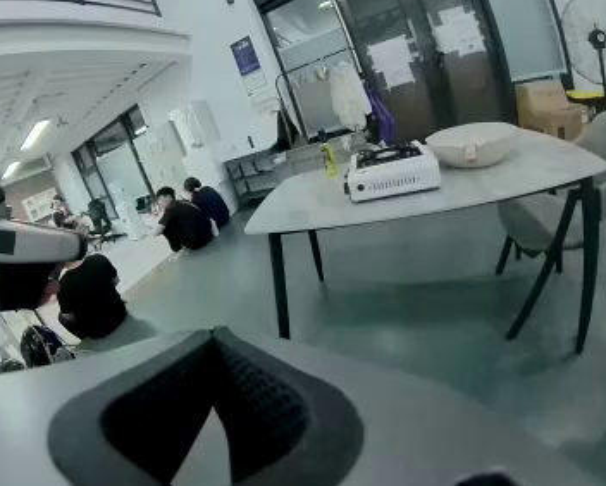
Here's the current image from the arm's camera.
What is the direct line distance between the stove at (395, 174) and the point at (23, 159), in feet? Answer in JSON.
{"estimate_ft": 18.5}
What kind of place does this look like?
It looks like an indoor workspace or lab with a smooth greenish floor and glass doors.
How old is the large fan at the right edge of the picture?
Can't tell from the photo.
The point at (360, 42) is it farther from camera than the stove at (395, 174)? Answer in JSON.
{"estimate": true}
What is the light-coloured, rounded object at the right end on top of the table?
It looks like a wide, shallow basin or bowl.
